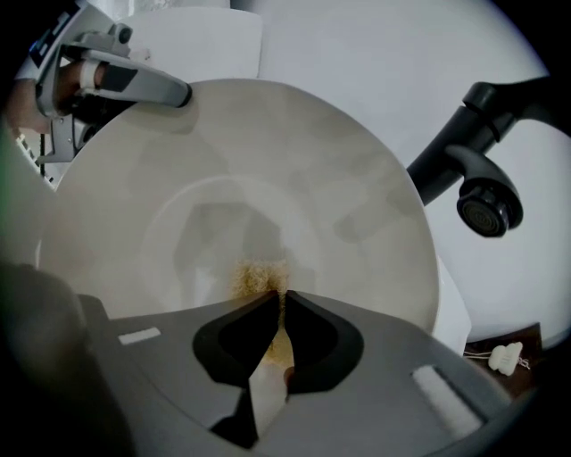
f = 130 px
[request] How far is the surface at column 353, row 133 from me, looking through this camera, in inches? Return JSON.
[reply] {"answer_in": 3.9}
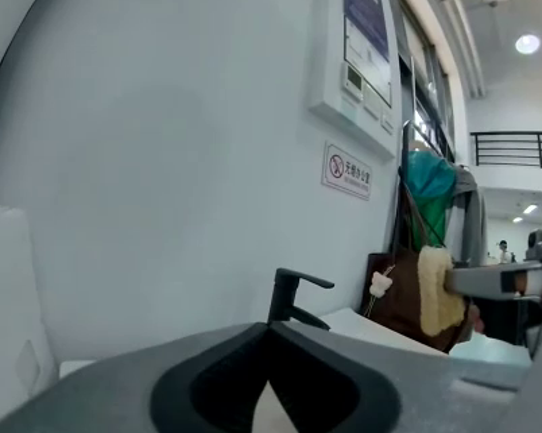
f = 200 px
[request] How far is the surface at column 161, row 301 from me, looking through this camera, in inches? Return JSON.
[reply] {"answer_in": 11.8}
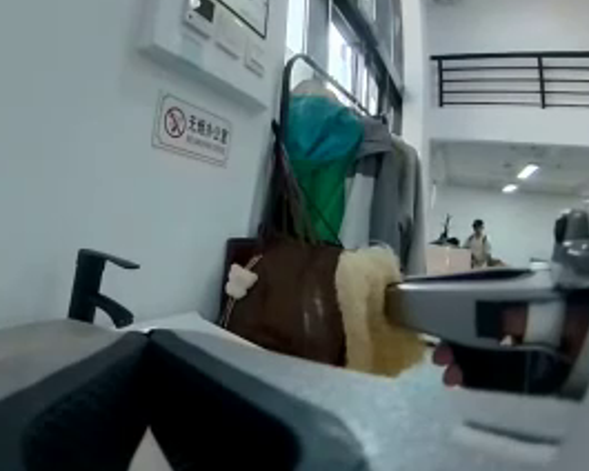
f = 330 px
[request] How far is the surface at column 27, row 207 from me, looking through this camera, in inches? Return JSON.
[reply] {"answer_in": 15.3}
